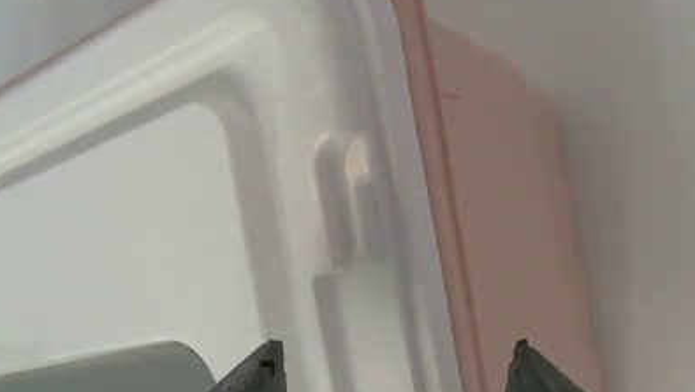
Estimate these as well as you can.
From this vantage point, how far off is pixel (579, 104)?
about 11.7 in
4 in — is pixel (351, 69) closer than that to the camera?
no
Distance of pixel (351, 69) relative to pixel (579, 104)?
about 6.2 in
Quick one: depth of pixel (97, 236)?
about 8.7 in
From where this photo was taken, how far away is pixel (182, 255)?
about 7.8 in
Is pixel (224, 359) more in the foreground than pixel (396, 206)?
no
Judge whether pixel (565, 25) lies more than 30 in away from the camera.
no
